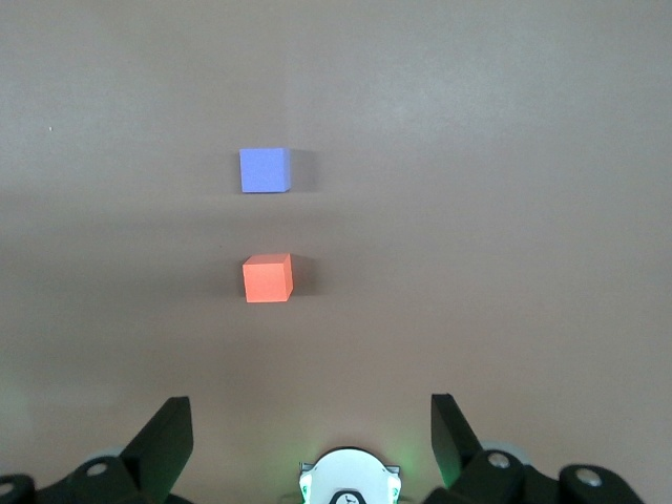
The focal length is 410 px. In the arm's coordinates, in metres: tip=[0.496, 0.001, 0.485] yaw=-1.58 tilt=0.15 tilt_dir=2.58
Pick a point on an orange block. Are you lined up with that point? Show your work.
Orange block: at (267, 272)
Spot straight below the gripper: (352, 216)
Offset right in the picture ≈ -0.125 m
Offset up in the picture ≈ -0.072 m
Picture right, in the arm's axes = (cos(yaw), sin(yaw)) = (cos(-1.58), sin(-1.58)) = (-0.009, -1.000)
Picture up, in the arm's axes = (-sin(yaw), cos(yaw)) = (1.000, -0.009)
Move = offset right × picture right + offset up × picture up = -0.125 × (-0.009, -1.000) + (-0.072) × (1.000, -0.009) = (-0.071, 0.126) m
Goal = tip + move = (0.496, 0.001) + (-0.071, 0.126) = (0.425, 0.127) m
Length of the move = √((-0.071)² + 0.126²) = 0.145 m
Lined up (within 0.02 m)? 0.145 ≥ 0.02, so no
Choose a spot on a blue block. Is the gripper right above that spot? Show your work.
Blue block: at (265, 167)
Spot straight below the gripper: (352, 216)
Offset right in the picture ≈ -0.120 m
Offset up in the picture ≈ 0.080 m
Picture right, in the arm's axes = (cos(yaw), sin(yaw)) = (cos(-1.58), sin(-1.58)) = (-0.009, -1.000)
Picture up, in the arm's axes = (-sin(yaw), cos(yaw)) = (1.000, -0.009)
Move = offset right × picture right + offset up × picture up = -0.120 × (-0.009, -1.000) + 0.080 × (1.000, -0.009) = (0.081, 0.119) m
Goal = tip + move = (0.496, 0.001) + (0.081, 0.119) = (0.577, 0.120) m
Length of the move = √(0.081² + 0.119²) = 0.144 m
Lined up (within 0.02 m)? 0.144 ≥ 0.02, so no
